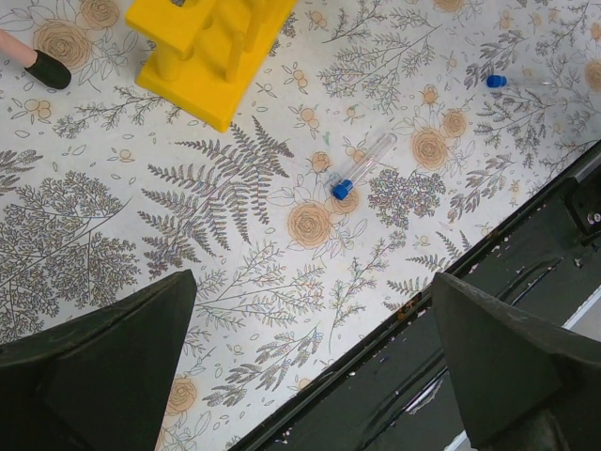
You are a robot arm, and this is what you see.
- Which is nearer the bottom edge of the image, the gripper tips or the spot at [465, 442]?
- The spot at [465, 442].
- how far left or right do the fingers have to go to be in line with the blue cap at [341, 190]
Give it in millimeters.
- 23 mm right.
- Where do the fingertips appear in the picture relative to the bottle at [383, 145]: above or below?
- Below.
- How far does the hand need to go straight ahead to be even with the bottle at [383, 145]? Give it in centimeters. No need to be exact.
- Approximately 23 cm.
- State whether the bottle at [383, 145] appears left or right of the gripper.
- Right.
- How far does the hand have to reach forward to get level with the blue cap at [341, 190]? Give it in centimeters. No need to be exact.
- Approximately 17 cm.
